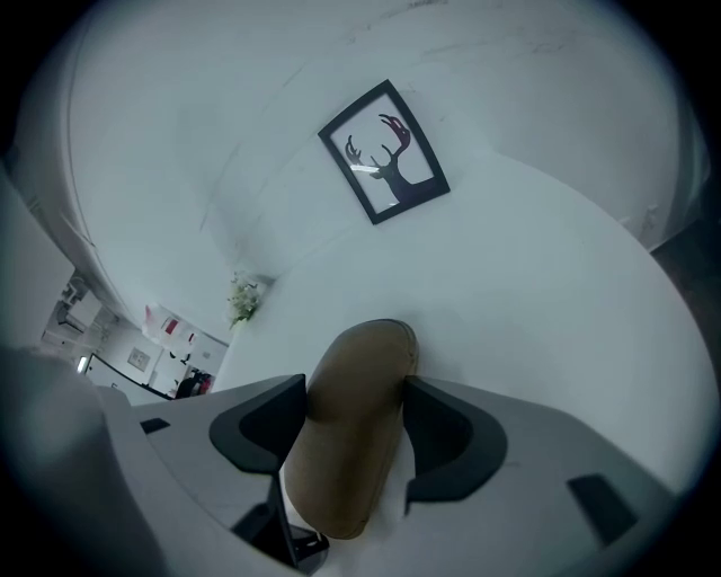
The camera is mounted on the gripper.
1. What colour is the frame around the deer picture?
Black
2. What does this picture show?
A gripper's two jaws are around a brown, rounded case on a white surface, with a framed deer picture and a small plant beyond it.
3. How far is the small plant sprig located at (243, 299) from where the picture was taken? Use a full sentence.
The small plant sprig located at (243, 299) lies at roughly 47.0 centimeters from the camera.
4. Work out how far pixel (461, 289) is from the camera's viewpoint. Tell me briefly.
The depth of pixel (461, 289) is 14.3 centimeters.
5. Find the distance between the case located at (349, 428) and the camera. Use a full sentence.
Looking through the camera, the case located at (349, 428) is about 7.1 centimeters away.
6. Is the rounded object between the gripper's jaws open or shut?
Shut
